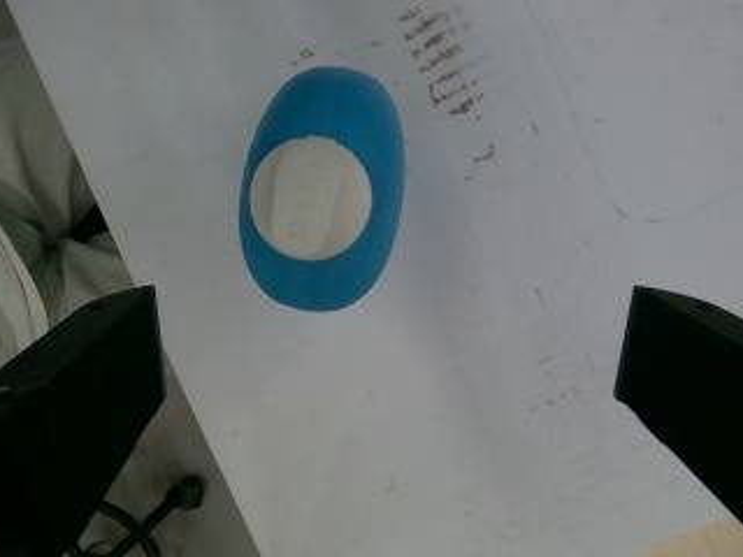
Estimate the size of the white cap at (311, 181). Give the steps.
Physical span ≈ 3.2 cm
Edge pixels: (311, 138), (311, 258)
Apparent span = 258 − 138 = 120 px
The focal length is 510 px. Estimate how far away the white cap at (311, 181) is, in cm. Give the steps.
Distance from the camera = focal length × physical span / apparent span = 510 × 3.2 / 120 = 13.6 cm
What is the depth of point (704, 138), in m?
0.311
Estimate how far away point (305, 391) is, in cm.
33.2
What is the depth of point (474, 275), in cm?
32.2
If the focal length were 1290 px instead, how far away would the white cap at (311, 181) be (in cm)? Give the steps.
Distance from the camera = focal length × physical span / apparent span = 1290 × 3.2 / 120 = 34.4 cm
